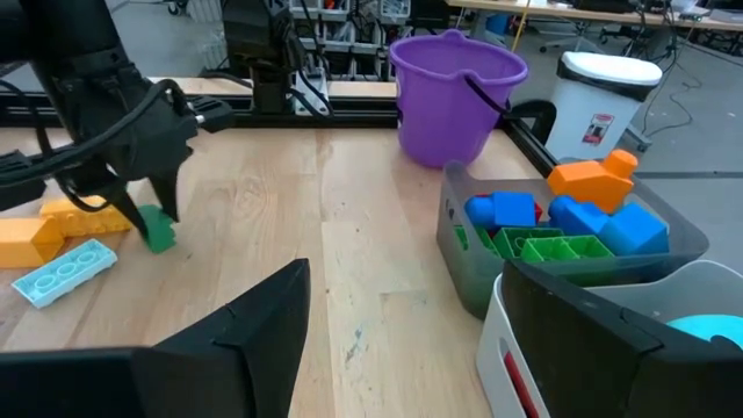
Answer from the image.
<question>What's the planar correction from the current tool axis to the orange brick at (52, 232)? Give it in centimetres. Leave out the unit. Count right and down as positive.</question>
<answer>[-29.3, 7.8]</answer>
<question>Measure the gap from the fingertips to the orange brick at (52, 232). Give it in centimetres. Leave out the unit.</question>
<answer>36.7</answer>
